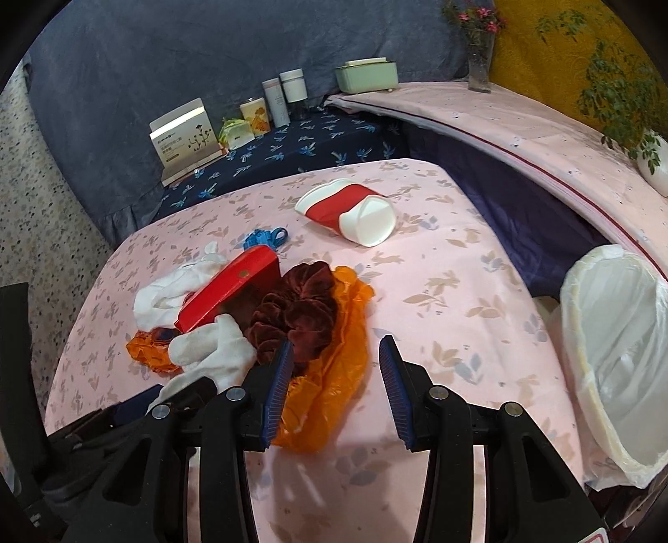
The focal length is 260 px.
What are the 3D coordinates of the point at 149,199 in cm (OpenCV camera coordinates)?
(-67.1, -29.2, 72.1)

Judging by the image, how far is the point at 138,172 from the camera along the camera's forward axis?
0.644 meters

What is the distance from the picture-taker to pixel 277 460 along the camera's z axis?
0.138 meters

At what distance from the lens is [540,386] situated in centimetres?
12.7

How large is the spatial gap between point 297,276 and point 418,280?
10.2 cm

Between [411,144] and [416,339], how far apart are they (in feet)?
2.306

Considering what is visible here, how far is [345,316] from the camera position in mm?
178

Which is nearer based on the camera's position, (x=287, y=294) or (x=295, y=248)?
(x=287, y=294)

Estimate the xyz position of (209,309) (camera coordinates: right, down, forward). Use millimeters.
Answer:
(-89, 20, 168)

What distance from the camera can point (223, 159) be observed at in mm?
662

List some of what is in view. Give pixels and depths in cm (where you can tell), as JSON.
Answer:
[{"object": "dark blue shelf", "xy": [292, 142], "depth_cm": 63.5}, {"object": "green box", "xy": [368, 75], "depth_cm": 63.4}, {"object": "card box", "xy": [188, 138], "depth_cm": 67.4}, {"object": "white-lined bin", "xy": [618, 355]}, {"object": "pink ledge", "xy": [543, 138]}, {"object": "orange wrapper", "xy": [334, 376], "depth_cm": 15.4}]

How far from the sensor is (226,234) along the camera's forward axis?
319 mm

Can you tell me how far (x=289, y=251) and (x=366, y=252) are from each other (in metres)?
0.083

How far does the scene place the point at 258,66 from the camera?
632 millimetres

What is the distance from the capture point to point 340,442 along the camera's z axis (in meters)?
0.142

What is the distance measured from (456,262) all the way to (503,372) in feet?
0.352

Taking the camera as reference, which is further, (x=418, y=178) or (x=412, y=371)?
(x=418, y=178)
